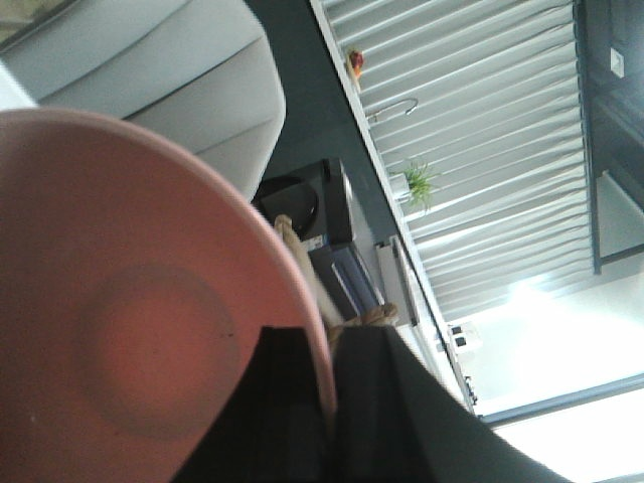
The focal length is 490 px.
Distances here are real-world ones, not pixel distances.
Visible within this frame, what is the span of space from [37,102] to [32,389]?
897 millimetres

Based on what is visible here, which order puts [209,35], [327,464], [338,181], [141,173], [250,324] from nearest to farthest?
[327,464] < [141,173] < [250,324] < [209,35] < [338,181]

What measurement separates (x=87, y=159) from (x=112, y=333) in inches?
2.50

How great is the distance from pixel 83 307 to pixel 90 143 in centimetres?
6.4

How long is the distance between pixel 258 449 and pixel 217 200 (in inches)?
3.00

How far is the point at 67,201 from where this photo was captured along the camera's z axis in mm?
146

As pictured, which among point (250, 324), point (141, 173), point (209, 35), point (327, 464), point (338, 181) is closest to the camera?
point (327, 464)

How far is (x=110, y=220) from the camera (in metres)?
0.15

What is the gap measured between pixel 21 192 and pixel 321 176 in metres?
2.00

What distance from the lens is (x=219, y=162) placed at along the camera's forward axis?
1.04m

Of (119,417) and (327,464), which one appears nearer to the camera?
(327,464)

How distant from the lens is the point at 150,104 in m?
1.00

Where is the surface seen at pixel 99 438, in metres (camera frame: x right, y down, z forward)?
(-0.072, 0.068, 0.163)

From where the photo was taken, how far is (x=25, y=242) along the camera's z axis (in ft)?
0.49

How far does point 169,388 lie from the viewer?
0.17 metres

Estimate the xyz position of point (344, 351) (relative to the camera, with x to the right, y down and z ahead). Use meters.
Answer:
(0.006, 0.027, 0.111)

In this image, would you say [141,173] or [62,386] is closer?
[141,173]

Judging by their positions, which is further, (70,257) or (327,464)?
(70,257)

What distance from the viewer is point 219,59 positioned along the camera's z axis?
3.292 ft

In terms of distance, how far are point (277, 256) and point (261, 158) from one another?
0.95 m

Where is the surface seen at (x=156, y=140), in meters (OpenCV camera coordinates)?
(-0.040, -0.022, 0.123)

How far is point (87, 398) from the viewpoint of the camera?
166 millimetres

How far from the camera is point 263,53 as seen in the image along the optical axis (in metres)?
1.03
